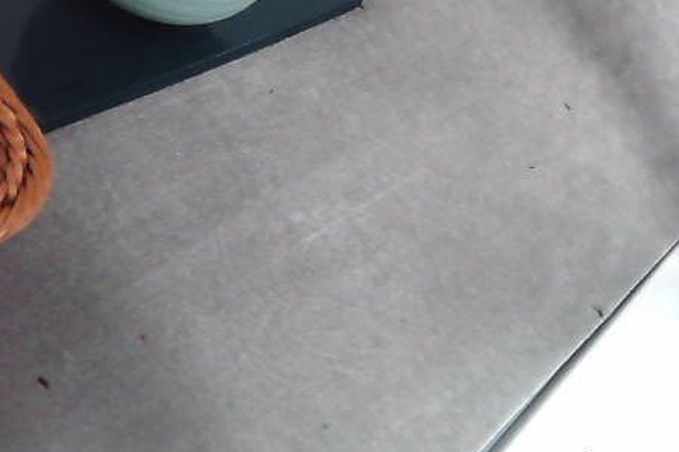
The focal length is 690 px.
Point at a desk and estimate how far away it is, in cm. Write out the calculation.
Position in the image: (359, 252)
Opposite edges: (147, 97), (499, 429)
Apparent size = √((499 − 147)² + (429 − 97)²) = 484 px
Real size ≈ 25.3 cm
Depth = focal length × real size / apparent size = 690 × 25.3 / 484 = 36.1 cm
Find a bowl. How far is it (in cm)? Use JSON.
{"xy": [207, 0], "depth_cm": 30.4}
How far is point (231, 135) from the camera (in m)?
0.364
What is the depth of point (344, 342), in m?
0.352
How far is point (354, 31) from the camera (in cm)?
43.3
